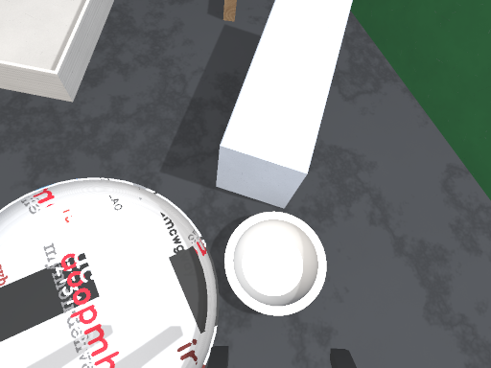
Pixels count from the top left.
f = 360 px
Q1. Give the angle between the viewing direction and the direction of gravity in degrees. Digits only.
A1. 23

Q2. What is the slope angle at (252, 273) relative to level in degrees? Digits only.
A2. 0

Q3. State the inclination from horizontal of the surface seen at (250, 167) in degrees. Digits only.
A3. 90

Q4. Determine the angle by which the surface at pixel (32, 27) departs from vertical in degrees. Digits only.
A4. 90

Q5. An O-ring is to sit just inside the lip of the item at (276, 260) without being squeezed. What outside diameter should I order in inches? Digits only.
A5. 2

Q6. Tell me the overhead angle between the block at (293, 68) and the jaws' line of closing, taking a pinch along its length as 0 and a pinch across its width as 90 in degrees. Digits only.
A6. 74

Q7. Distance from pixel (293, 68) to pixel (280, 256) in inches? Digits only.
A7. 4

